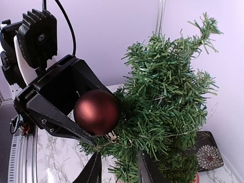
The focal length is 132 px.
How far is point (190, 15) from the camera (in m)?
0.507
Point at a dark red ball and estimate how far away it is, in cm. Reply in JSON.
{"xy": [96, 112], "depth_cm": 11.5}
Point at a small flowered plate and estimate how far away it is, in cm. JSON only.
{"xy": [207, 155], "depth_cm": 40.9}
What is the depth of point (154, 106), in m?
0.162
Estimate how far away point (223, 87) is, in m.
0.424
